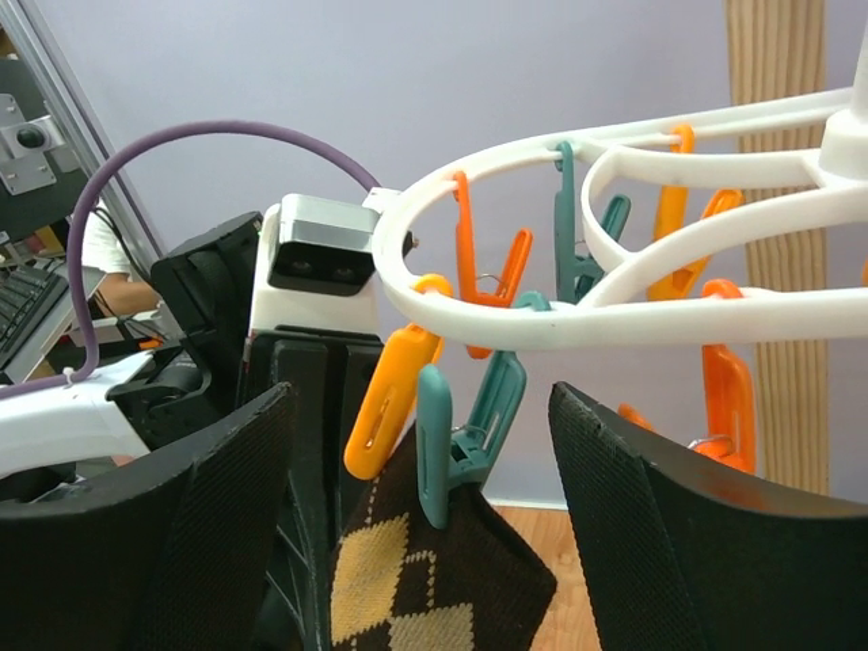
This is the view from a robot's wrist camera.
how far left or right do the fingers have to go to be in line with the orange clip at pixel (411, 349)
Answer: left: 0.4 cm
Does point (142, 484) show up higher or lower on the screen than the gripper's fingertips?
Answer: lower
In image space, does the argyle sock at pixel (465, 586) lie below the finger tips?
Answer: yes
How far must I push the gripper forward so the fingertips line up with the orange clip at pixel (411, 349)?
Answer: 1.7 cm
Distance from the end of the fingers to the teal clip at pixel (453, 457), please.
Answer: 2.8 cm
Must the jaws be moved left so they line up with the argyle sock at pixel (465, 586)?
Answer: no
